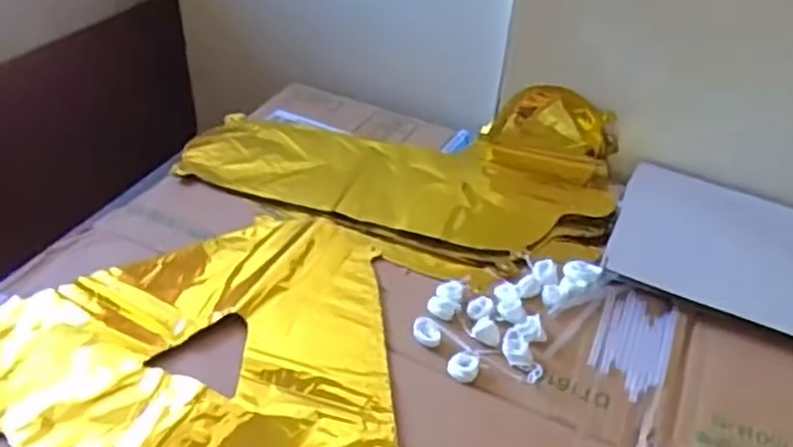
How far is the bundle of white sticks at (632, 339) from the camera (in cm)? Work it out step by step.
Endpoints: (660, 299), (630, 400)
Actual size ≈ 8.2 cm
Apparent size = √((660 - 630)² + (400 - 299)²) = 105 px
Focal length ≈ 710 px
Depth = focal length × actual size / apparent size = 710 × 8.2 / 105 = 55.4 cm
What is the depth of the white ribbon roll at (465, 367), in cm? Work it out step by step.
Endpoints: (446, 367), (479, 367)
Actual size ≈ 2.4 cm
Apparent size = 479 - 446 = 33 px
Depth = focal length × actual size / apparent size = 710 × 2.4 / 33 = 51.6 cm
